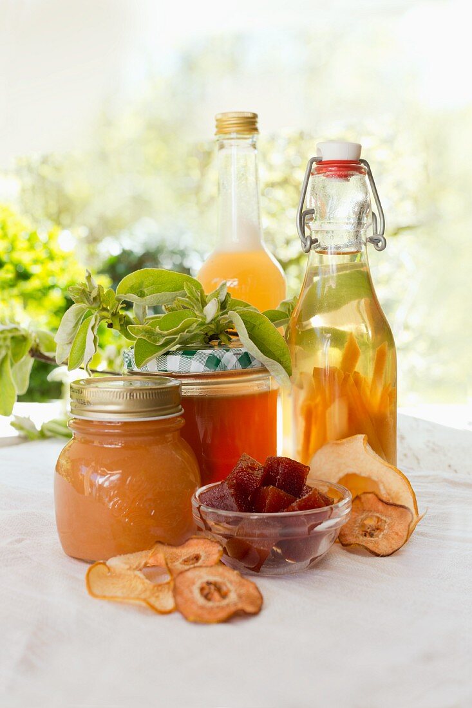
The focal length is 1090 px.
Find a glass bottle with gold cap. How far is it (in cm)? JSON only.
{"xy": [241, 220], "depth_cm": 76.0}
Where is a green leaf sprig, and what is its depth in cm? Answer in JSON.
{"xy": [171, 321], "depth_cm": 65.4}
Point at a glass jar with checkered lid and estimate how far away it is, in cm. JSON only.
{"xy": [221, 404], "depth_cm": 63.7}
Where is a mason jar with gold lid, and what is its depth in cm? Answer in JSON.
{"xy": [124, 468], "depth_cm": 57.0}
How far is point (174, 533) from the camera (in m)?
0.584
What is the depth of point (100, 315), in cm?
65.8
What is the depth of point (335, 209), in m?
0.646
